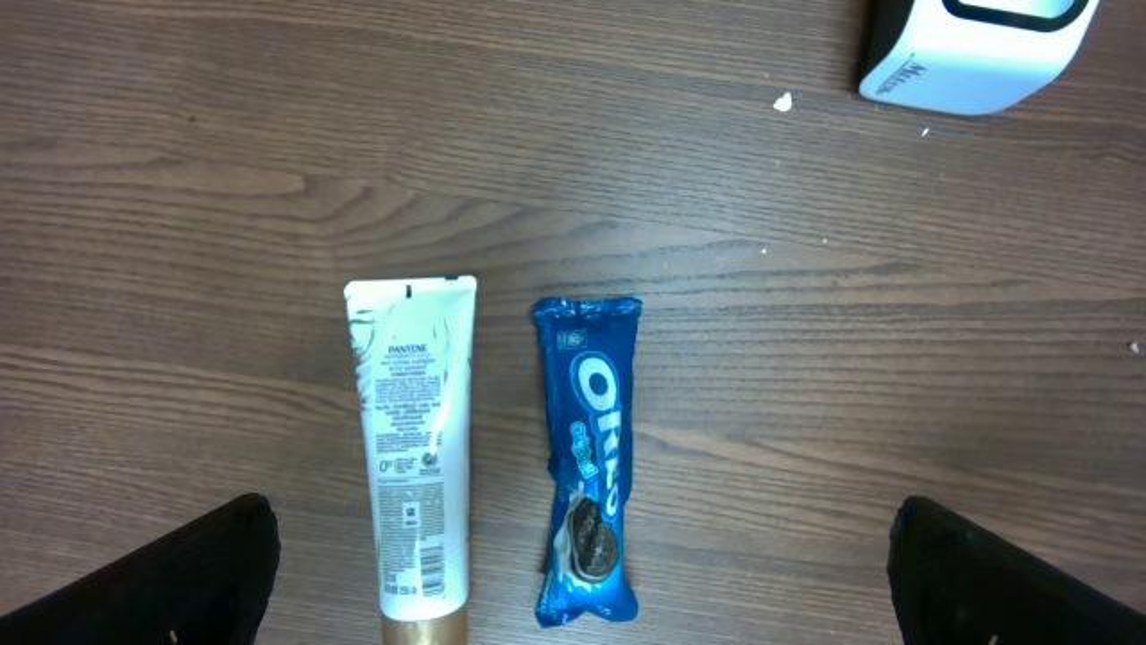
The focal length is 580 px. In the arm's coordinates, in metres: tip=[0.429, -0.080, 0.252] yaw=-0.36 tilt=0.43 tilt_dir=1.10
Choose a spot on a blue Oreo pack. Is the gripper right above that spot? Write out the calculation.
Blue Oreo pack: at (586, 330)
Going straight down, the gripper lands at: (555, 371)
Error right in the picture ≈ 0.018 m
Error up in the picture ≈ 0.023 m
Picture right, in the arm's axes = (cos(yaw), sin(yaw)) = (cos(-0.36), sin(-0.36)) = (0.936, -0.352)
Picture up, in the arm's axes = (-sin(yaw), cos(yaw)) = (0.352, 0.936)
Move = error right × picture right + error up × picture up = 0.018 × (0.936, -0.352) + 0.023 × (0.352, 0.936) = (0.025, 0.015) m
Goal = tip + move = (0.429, -0.080) + (0.025, 0.015) = (0.454, -0.065) m
Distance to move = √(0.025² + 0.015²) = 0.029 m
Lined up (within 0.02 m)? 0.029 ≥ 0.02, so no
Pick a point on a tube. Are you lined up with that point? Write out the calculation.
Tube: at (412, 314)
Going straight down, the gripper lands at: (555, 371)
Error right in the picture ≈ -0.082 m
Error up in the picture ≈ 0.031 m
Picture right, in the arm's axes = (cos(yaw), sin(yaw)) = (cos(-0.36), sin(-0.36)) = (0.936, -0.352)
Picture up, in the arm's axes = (-sin(yaw), cos(yaw)) = (0.352, 0.936)
Move = error right × picture right + error up × picture up = -0.082 × (0.936, -0.352) + 0.031 × (0.352, 0.936) = (-0.066, 0.058) m
Goal = tip + move = (0.429, -0.080) + (-0.066, 0.058) = (0.363, -0.022) m
Distance to move = √((-0.066)² + 0.058²) = 0.088 m
Lined up (within 0.02 m)? 0.088 ≥ 0.02, so no
